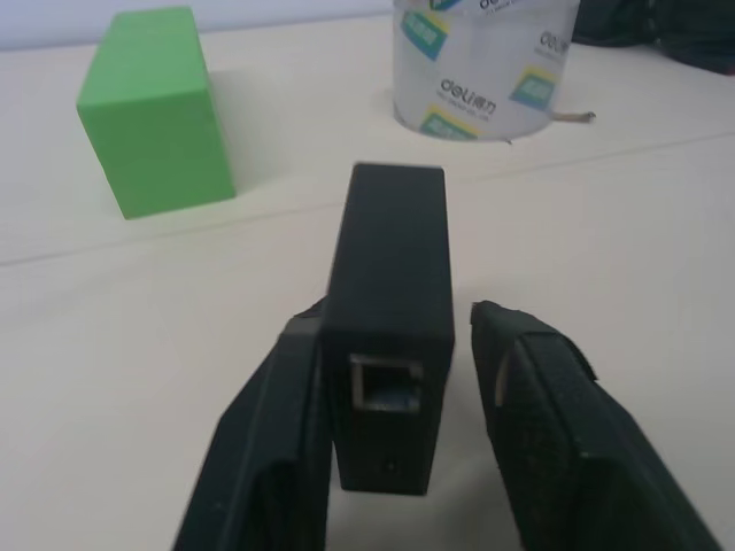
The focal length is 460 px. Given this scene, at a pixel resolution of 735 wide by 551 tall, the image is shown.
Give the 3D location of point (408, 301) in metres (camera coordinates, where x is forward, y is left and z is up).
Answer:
(0.071, -0.006, -0.004)

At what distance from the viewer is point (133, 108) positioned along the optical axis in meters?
0.163

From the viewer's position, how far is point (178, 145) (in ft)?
0.577

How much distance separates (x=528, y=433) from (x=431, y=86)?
0.199 meters

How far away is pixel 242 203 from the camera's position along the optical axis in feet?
0.637

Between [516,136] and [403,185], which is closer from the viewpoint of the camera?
[403,185]

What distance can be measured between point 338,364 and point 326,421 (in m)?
0.010

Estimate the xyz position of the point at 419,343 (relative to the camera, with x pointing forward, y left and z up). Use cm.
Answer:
(6.7, -0.8, -1.0)

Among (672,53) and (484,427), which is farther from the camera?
(672,53)

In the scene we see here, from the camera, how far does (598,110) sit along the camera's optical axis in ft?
0.842

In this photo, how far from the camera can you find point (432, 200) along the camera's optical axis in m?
0.092

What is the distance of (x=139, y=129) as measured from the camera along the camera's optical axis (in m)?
0.168

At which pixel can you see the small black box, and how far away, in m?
[388, 251], 0.080 m

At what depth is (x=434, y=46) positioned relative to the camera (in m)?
0.215

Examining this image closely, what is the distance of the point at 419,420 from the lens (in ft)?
0.260

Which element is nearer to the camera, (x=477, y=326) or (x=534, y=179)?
(x=477, y=326)

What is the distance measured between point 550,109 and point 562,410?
0.711 ft
